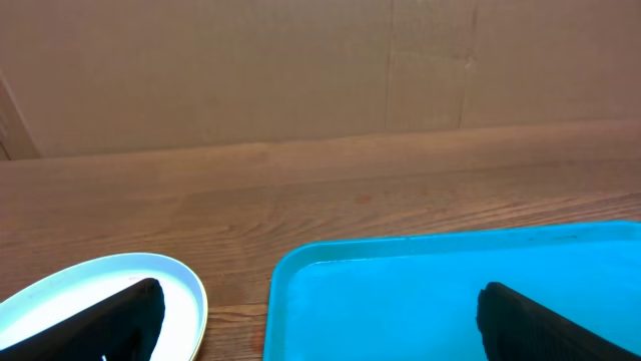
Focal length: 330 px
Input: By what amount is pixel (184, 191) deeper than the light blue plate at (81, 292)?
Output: about 18.0 cm
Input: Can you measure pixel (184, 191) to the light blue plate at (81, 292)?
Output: about 20.2 cm
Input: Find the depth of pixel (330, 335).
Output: about 26.1 cm
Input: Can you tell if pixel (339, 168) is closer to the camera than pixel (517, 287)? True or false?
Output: false
